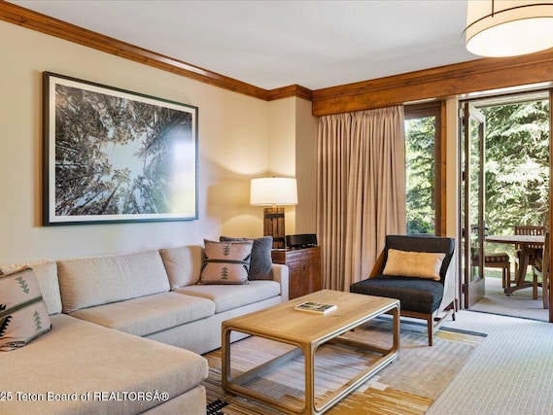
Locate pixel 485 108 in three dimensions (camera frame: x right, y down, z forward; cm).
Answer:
(290, -138, 562)

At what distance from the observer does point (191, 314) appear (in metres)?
3.00

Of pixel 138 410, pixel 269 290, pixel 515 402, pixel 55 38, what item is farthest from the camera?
pixel 269 290

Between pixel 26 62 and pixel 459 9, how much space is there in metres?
3.11

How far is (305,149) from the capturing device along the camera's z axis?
5000 millimetres

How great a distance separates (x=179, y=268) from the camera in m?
3.64

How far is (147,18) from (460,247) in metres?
3.70

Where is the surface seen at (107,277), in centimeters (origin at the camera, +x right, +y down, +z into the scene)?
(-125, 52, 306)

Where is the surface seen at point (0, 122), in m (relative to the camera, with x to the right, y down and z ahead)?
(-1.88, -0.58, 2.85)

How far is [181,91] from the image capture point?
407cm

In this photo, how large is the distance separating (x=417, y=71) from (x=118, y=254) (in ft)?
11.3

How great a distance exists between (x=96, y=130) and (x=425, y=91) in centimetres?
321

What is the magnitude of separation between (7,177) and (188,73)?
6.32 feet

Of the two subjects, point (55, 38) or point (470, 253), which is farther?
point (470, 253)

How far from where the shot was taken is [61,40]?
3183 mm

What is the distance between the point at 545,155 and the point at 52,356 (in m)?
6.93

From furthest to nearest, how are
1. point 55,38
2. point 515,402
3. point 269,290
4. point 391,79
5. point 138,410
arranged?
point 391,79 → point 269,290 → point 55,38 → point 515,402 → point 138,410

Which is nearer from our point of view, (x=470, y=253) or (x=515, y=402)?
(x=515, y=402)

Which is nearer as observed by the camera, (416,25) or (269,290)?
(416,25)

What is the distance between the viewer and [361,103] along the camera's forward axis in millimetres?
4746

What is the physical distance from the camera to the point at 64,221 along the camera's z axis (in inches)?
124

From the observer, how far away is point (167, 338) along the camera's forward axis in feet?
9.36

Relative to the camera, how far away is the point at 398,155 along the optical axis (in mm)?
4537
